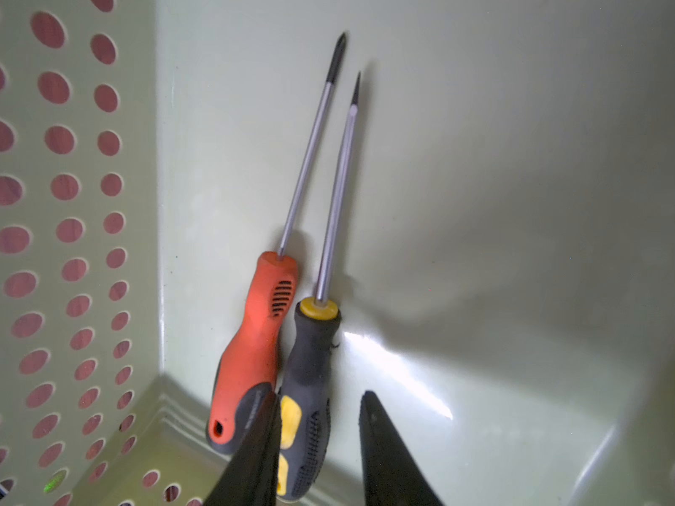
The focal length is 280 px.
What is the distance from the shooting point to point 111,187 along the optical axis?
0.359 ft

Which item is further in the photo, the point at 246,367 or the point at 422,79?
the point at 246,367

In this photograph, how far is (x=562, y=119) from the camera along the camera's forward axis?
8.0 centimetres

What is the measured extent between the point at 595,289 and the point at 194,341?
16.4 centimetres

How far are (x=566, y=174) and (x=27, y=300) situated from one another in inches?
6.94

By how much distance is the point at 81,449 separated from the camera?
0.127 meters

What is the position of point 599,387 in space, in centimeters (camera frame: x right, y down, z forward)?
(8.4, 4.0, 9.5)

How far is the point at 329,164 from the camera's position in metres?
0.101

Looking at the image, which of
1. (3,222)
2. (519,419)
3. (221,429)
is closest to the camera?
(3,222)

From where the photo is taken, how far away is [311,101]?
97mm

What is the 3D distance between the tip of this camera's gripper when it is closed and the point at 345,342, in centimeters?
2.8

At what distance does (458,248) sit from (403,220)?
0.79 inches

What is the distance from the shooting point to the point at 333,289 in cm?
11.3

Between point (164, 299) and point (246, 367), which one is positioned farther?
point (164, 299)

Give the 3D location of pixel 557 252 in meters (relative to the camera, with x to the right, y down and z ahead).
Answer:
(0.066, 0.000, 0.088)

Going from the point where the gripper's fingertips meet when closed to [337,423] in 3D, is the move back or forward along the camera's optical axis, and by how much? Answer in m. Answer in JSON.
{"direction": "forward", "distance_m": 0.034}

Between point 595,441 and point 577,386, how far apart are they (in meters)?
0.021

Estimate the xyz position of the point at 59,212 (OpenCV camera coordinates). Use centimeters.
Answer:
(-9.8, -1.3, 9.6)

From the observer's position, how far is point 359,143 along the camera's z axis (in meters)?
0.096

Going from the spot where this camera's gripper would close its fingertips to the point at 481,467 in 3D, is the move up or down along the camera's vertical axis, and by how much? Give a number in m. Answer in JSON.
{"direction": "down", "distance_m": 0.029}

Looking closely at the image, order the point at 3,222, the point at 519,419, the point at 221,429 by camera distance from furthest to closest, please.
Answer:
the point at 221,429, the point at 519,419, the point at 3,222

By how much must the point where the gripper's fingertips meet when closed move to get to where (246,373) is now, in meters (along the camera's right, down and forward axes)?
(-0.035, -0.003, 0.021)

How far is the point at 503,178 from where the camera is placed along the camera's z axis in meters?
0.087

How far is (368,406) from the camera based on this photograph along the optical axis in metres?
0.086

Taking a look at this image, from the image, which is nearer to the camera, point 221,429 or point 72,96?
point 72,96

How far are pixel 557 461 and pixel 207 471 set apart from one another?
170 millimetres

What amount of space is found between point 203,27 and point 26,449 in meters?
0.165
